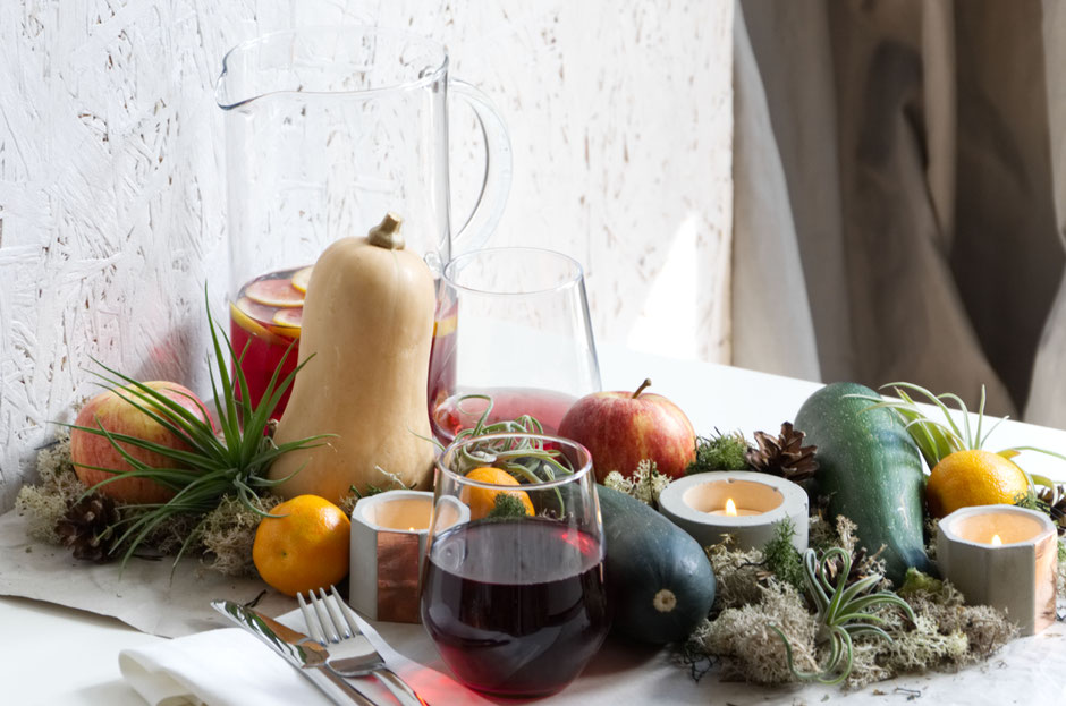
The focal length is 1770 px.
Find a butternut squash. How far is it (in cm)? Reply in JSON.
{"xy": [361, 369], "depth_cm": 99.7}
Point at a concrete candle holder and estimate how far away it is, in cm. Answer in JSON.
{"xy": [743, 511], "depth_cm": 96.3}
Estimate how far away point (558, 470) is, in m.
0.844
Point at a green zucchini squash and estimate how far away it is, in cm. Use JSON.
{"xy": [868, 473], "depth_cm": 96.7}
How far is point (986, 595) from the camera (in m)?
0.887
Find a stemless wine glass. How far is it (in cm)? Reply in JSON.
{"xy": [516, 563], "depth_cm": 81.9}
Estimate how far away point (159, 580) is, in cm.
95.4
